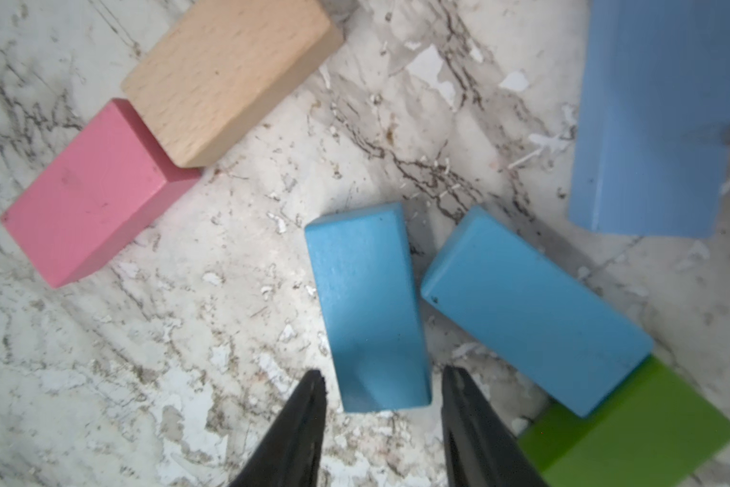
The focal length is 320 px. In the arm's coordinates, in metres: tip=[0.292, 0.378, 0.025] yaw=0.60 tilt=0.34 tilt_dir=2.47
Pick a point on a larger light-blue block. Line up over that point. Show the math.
Larger light-blue block: pixel (661, 91)
Going straight down, the gripper lands at: (379, 383)
Offset right in the image: about 0.067 m
Offset up in the image: about 0.079 m
Image right, in the arm's axes = (cos(yaw), sin(yaw)) = (cos(0.60), sin(0.60)) = (0.825, 0.565)
Image up, in the arm's axes = (-sin(yaw), cos(yaw)) = (-0.565, 0.825)
Move = offset right * image right + offset up * image up = 0.067 * (0.825, 0.565) + 0.079 * (-0.565, 0.825) = (0.011, 0.103) m
New position = tip + move = (0.292, 0.378) + (0.011, 0.103) = (0.303, 0.481) m
Length of the move = sqrt(0.011^2 + 0.103^2) = 0.104 m
Already lined up (within 0.02 m)? 0.104 >= 0.02, so no
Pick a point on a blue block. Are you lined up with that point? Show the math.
Blue block: pixel (371, 304)
Going straight down, the gripper lands at: (379, 383)
Offset right in the image: about -0.002 m
Offset up in the image: about 0.025 m
Image right, in the arm's axes = (cos(yaw), sin(yaw)) = (cos(0.60), sin(0.60)) = (0.825, 0.565)
Image up, in the arm's axes = (-sin(yaw), cos(yaw)) = (-0.565, 0.825)
Move = offset right * image right + offset up * image up = -0.002 * (0.825, 0.565) + 0.025 * (-0.565, 0.825) = (-0.016, 0.019) m
New position = tip + move = (0.292, 0.378) + (-0.016, 0.019) = (0.276, 0.397) m
Length of the move = sqrt((-0.016)^2 + 0.019^2) = 0.025 m
Lined up (within 0.02 m)? 0.025 >= 0.02, so no
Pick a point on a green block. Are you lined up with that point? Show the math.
Green block: pixel (629, 428)
Going straight down, the gripper lands at: (379, 383)
Offset right in the image: about 0.071 m
Offset up in the image: about -0.005 m
Image right, in the arm's axes = (cos(yaw), sin(yaw)) = (cos(0.60), sin(0.60)) = (0.825, 0.565)
Image up, in the arm's axes = (-sin(yaw), cos(yaw)) = (-0.565, 0.825)
Move = offset right * image right + offset up * image up = 0.071 * (0.825, 0.565) + (-0.005) * (-0.565, 0.825) = (0.061, 0.036) m
New position = tip + move = (0.292, 0.378) + (0.061, 0.036) = (0.353, 0.414) m
Length of the move = sqrt(0.061^2 + 0.036^2) = 0.071 m
Lined up (within 0.02 m)? 0.071 >= 0.02, so no
